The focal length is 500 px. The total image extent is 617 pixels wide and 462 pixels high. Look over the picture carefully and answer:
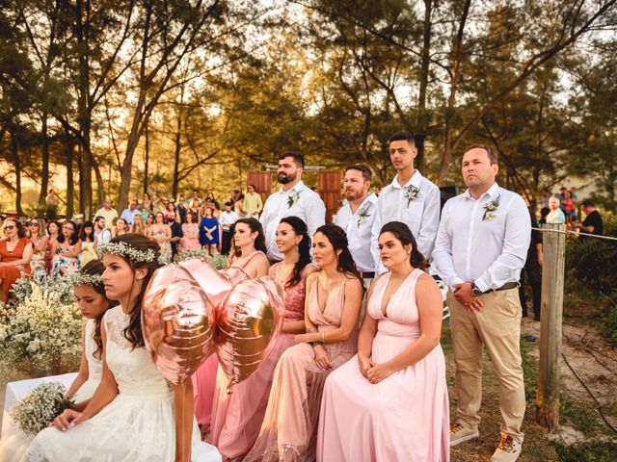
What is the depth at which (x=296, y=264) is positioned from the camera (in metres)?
4.10

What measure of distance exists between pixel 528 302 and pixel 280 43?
11.2 meters

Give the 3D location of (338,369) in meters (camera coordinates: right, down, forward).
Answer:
(0.20, 0.91, 3.28)

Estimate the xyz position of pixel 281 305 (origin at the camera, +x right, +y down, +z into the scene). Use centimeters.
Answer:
(-12, 31, 210)

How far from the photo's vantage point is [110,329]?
249 centimetres

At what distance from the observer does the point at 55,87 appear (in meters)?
10.8

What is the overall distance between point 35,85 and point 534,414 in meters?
11.3

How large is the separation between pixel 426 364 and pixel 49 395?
2.12m

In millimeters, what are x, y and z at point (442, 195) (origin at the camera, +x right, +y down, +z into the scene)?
(1991, -525, 7461)

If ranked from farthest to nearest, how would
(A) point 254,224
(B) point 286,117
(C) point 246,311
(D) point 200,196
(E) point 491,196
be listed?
(D) point 200,196 > (B) point 286,117 > (A) point 254,224 > (E) point 491,196 > (C) point 246,311

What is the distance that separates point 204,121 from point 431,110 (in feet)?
48.5

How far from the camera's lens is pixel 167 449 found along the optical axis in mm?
2223

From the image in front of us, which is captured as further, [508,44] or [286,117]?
[286,117]

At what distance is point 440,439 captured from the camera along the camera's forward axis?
309 cm

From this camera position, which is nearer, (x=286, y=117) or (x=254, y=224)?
(x=254, y=224)

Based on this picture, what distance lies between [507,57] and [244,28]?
7.57 meters

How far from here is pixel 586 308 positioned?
8188 mm

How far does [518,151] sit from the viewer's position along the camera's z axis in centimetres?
1786

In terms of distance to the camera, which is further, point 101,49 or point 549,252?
point 101,49

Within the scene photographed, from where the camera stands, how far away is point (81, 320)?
484 cm

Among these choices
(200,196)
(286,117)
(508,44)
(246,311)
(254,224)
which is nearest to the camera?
(246,311)

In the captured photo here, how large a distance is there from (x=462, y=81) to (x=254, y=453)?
11421 mm

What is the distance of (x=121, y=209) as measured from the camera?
14.1m
